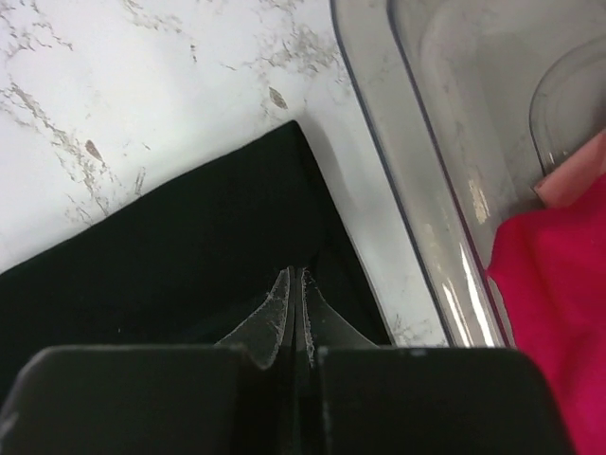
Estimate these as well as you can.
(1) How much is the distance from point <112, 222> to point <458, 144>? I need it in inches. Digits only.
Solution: 8.2
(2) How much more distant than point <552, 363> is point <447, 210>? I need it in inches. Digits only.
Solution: 1.4
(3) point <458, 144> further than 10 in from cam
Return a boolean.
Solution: False
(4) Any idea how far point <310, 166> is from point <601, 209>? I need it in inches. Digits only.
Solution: 5.0
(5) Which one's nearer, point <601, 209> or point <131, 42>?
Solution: point <601, 209>
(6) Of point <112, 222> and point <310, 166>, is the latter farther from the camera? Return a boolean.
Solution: False
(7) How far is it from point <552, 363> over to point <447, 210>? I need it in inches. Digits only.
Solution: 3.1
